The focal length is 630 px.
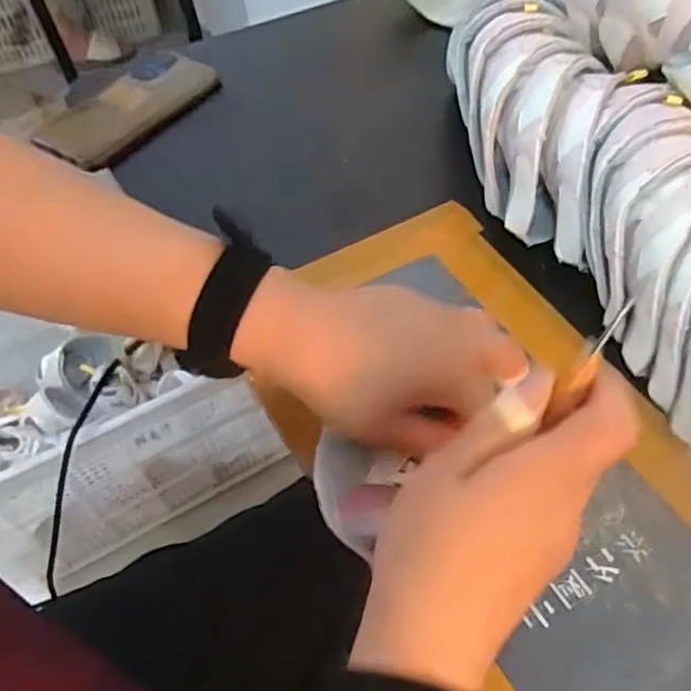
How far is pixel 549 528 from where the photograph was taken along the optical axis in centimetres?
22.3

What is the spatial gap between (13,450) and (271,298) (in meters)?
0.996

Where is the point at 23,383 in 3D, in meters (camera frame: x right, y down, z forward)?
(-0.598, 0.082, 1.247)

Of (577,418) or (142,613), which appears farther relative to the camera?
(142,613)

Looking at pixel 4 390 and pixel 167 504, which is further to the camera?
pixel 4 390

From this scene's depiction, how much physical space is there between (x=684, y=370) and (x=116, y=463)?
882 millimetres

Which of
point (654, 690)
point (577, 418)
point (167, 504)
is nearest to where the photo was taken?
point (577, 418)

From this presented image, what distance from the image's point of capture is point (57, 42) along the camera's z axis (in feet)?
6.943

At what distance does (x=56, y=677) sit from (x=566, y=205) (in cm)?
39.4

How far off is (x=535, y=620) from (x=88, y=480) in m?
0.858

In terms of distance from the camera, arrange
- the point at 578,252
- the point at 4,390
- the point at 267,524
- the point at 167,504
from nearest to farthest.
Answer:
the point at 578,252, the point at 267,524, the point at 167,504, the point at 4,390

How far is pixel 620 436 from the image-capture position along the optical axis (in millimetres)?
233

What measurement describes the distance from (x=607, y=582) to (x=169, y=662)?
12.88 inches

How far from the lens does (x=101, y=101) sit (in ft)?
2.083

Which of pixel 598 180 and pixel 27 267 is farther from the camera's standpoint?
pixel 598 180

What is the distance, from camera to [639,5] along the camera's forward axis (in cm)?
40.6

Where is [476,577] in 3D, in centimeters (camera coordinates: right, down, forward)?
(4.9, 8.7, 22.0)

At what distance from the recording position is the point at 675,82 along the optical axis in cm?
40.3

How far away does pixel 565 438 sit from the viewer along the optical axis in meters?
0.233

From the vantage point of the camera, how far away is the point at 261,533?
544mm

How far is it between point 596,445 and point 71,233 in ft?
0.773

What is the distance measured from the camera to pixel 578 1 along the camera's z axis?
46.1 centimetres

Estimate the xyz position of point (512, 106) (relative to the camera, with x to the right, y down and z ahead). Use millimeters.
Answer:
(118, -162, 456)
